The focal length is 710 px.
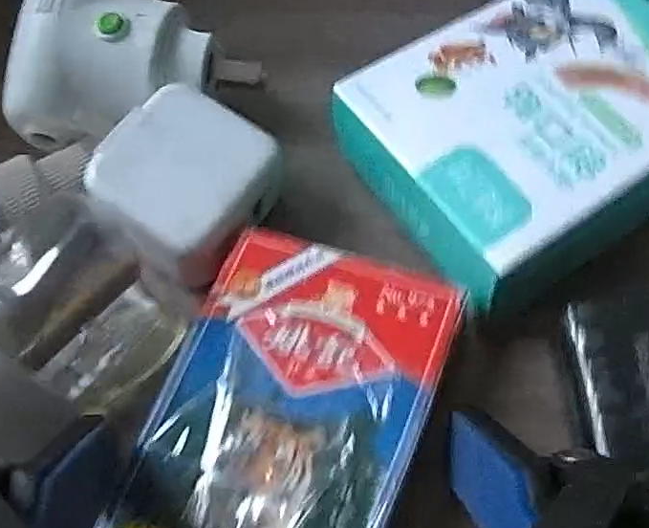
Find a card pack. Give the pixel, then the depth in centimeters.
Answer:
(278,447), 14.8 centimeters

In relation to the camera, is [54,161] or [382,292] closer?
[382,292]

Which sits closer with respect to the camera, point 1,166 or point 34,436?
point 34,436

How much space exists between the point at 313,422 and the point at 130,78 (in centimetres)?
10.7

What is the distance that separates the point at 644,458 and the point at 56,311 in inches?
5.41

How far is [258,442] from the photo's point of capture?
0.149m

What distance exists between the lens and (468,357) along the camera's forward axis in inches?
6.75

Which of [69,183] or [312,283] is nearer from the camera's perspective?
[312,283]

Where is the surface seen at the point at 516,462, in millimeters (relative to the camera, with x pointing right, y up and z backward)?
(29, -29, -100)

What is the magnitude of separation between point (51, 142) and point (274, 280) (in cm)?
8.8

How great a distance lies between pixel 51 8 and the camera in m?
0.189

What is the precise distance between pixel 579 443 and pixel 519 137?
0.243 ft

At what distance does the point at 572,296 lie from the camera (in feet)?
0.574

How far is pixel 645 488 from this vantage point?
0.086 m

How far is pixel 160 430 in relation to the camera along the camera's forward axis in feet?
0.502

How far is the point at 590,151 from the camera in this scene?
0.161 metres

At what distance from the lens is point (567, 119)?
6.55 inches

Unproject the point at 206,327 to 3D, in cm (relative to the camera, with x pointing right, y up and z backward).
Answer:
(-2.7, -1.5, -16.4)
